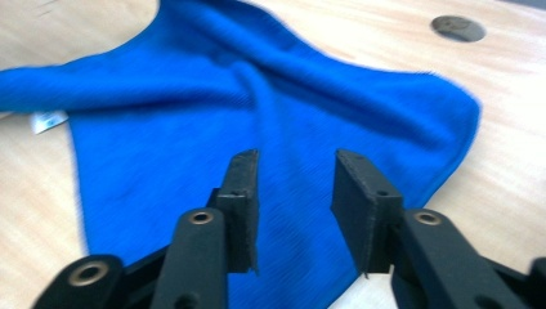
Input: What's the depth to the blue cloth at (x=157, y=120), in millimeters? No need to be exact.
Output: It's 203 millimetres away.
